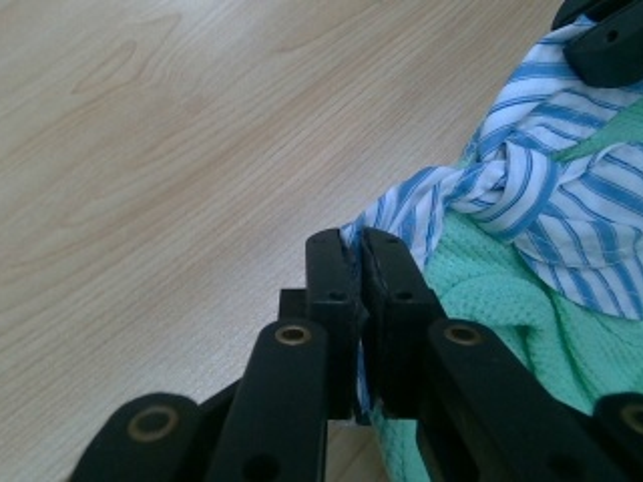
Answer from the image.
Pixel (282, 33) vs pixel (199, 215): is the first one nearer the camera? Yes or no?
No
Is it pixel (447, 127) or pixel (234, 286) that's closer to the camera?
Pixel (234, 286)
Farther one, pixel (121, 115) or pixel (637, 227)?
Pixel (121, 115)
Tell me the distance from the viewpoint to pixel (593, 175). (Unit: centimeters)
13.5 cm
